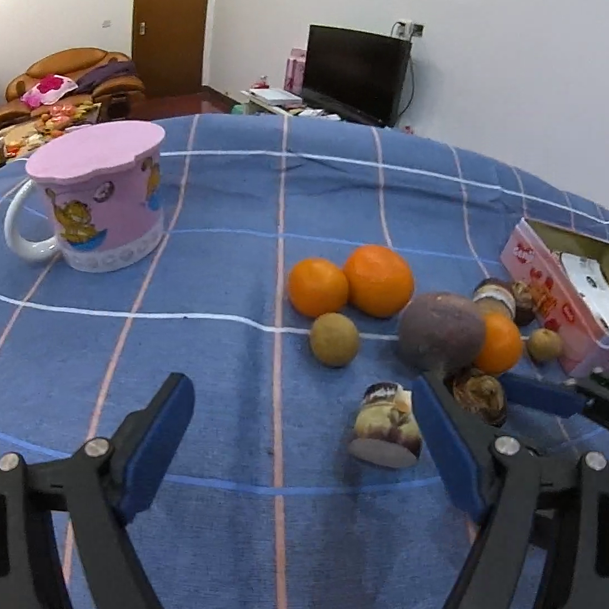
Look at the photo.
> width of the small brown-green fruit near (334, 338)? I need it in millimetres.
26
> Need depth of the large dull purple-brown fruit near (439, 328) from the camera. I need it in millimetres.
160
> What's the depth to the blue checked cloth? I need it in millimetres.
134
